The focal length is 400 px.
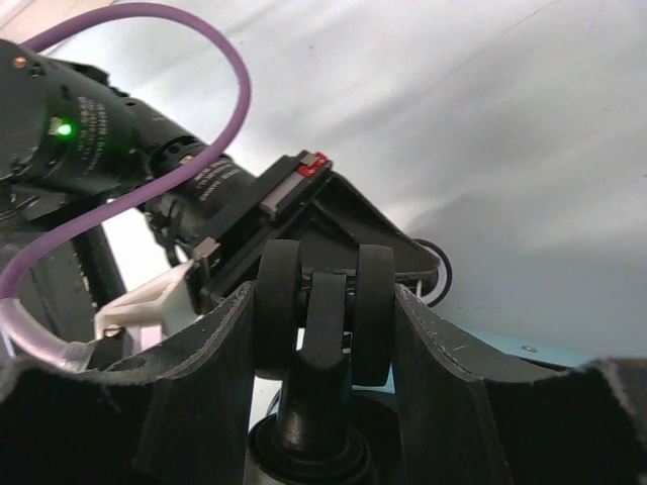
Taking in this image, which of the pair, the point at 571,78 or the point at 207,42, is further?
the point at 207,42

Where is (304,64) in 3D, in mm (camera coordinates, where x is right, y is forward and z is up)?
(-21, 360, 166)

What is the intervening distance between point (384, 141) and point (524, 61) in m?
0.128

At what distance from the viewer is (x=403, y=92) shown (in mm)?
340

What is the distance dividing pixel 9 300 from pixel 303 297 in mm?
127

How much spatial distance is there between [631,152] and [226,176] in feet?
0.998

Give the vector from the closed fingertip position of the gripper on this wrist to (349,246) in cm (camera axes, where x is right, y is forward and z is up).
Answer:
(1.3, 6.9, 1.6)

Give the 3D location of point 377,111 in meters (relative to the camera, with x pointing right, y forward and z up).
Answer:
(0.043, 0.345, 0.117)

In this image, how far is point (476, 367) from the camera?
2.81 inches

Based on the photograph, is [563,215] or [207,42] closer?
[563,215]

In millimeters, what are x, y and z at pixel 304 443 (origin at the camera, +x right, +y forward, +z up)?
(-7, 125, -63)

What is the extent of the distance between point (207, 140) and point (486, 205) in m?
0.263

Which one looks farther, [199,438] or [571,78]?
[571,78]

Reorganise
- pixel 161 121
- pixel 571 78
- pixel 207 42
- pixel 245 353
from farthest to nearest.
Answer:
pixel 207 42 > pixel 571 78 > pixel 161 121 > pixel 245 353

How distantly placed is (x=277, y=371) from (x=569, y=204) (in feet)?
0.947

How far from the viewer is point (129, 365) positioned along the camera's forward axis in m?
0.073

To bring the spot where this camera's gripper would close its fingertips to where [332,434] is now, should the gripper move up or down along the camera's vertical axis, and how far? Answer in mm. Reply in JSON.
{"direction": "down", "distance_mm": 44}

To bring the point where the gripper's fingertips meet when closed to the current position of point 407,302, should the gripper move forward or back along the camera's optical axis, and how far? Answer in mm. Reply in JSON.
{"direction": "back", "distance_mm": 32}

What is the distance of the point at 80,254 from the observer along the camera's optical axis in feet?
1.379

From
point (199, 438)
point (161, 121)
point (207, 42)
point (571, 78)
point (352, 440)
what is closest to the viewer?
point (199, 438)

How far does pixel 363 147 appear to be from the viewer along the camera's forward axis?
349 mm

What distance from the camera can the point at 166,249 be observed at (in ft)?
0.737

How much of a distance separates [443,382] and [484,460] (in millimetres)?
15

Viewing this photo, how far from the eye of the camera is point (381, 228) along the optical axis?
0.754ft

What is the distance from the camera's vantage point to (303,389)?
4.82 inches

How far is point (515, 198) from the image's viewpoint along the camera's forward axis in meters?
0.320

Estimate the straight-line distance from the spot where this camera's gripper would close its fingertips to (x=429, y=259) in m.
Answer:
0.100
